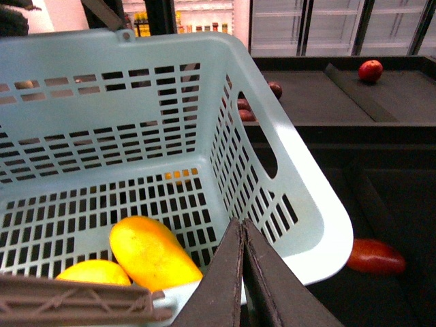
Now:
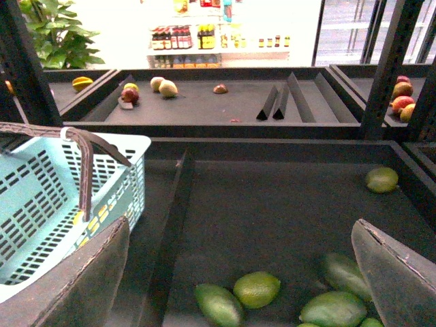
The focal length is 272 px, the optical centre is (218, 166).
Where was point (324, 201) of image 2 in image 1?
hidden
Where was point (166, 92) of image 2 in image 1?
hidden
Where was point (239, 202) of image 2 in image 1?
hidden
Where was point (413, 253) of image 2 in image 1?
on the gripper
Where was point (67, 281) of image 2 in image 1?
on the gripper
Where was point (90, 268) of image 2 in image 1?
on the gripper
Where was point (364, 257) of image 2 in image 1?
on the gripper
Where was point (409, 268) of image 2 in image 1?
on the gripper
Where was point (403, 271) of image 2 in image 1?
on the gripper
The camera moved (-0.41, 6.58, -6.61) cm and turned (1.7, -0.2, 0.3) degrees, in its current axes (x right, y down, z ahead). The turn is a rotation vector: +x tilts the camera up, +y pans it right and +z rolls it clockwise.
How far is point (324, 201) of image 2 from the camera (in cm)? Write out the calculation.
Match in image 1: hidden, so can't triangulate
Depth ≈ 70.9 cm
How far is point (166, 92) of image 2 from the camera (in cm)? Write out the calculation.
Match in image 1: hidden, so can't triangulate
Depth ≈ 125.3 cm
